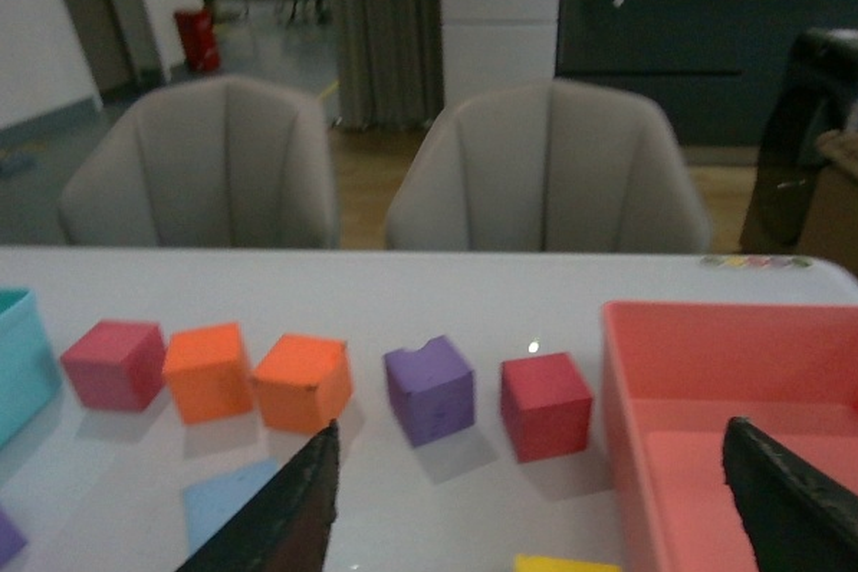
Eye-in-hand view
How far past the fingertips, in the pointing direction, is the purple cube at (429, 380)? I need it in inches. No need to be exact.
Around 11 in to go.
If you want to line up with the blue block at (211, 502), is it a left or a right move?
Hmm, left.
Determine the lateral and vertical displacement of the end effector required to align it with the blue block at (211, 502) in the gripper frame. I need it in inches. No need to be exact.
In gripper coordinates, pointing the fingers straight at the blue block at (211, 502) calls for a shift of 7 in to the left and 9 in down.
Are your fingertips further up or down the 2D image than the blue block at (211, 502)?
In the 2D image, the fingertips appear further up.
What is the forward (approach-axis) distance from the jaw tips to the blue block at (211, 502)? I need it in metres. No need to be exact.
The blue block at (211, 502) is 0.19 m ahead.
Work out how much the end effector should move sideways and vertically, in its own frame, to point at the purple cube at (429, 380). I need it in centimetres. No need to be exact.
Shift 3 cm to the left and 21 cm down.
